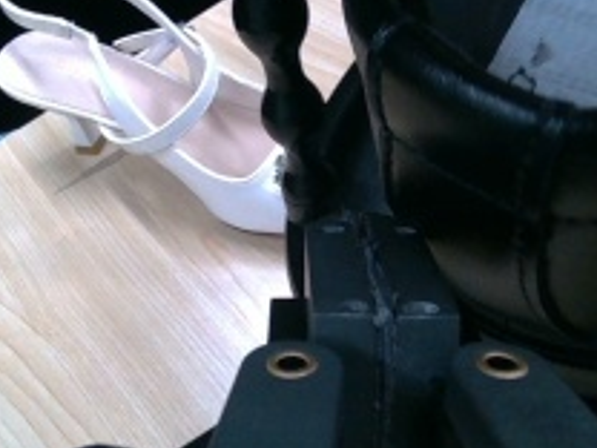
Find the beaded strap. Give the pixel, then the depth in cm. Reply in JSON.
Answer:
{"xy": [268, 18], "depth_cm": 11.5}

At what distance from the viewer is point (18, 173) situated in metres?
0.378

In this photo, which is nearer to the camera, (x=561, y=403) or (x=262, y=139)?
(x=561, y=403)

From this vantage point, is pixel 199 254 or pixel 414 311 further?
pixel 199 254

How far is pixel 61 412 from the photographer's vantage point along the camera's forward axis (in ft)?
0.915

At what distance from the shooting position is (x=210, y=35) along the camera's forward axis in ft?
1.413

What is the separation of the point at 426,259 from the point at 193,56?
10.09 inches

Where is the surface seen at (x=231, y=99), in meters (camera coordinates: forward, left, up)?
(0.334, 0.036, 0.066)

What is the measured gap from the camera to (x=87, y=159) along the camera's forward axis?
0.377 metres

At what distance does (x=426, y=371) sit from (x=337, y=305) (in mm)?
14

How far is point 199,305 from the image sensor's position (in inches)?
11.84

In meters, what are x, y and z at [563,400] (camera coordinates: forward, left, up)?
(0.065, -0.028, -0.019)

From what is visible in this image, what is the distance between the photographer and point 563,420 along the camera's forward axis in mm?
62

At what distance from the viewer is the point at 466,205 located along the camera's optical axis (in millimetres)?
89

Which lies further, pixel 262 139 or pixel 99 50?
pixel 262 139

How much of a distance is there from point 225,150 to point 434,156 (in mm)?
261

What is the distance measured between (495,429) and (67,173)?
35.1 cm

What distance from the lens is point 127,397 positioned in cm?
27.7
